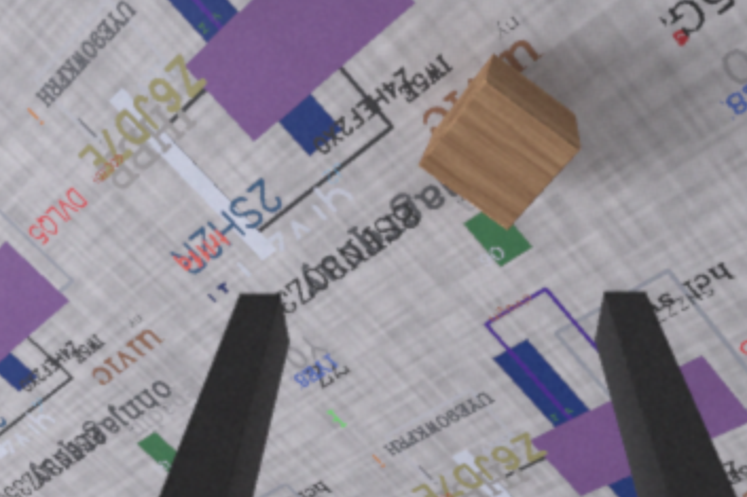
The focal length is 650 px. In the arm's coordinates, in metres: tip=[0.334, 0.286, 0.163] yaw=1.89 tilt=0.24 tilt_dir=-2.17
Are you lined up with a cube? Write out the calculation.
Cube: pixel (502, 142)
Where the gripper would land: (484, 133)
Gap right in the picture ≈ 0.006 m
Gap up in the picture ≈ -0.003 m
Picture right, in the arm's axes = (cos(yaw), sin(yaw)) = (cos(1.89), sin(1.89)) = (-0.314, 0.949)
Picture up, in the arm's axes = (-sin(yaw), cos(yaw)) = (-0.949, -0.314)
Move = gap right × picture right + gap up × picture up = 0.006 × (-0.314, 0.949) + (-0.003) × (-0.949, -0.314) = (0.001, 0.007) m
Target = tip + move = (0.334, 0.286) + (0.001, 0.007) = (0.335, 0.293) m
Length of the move = √(0.001² + 0.007²) = 0.007 m
Lined up (within 0.02 m)? 0.007 < 0.02, so yes
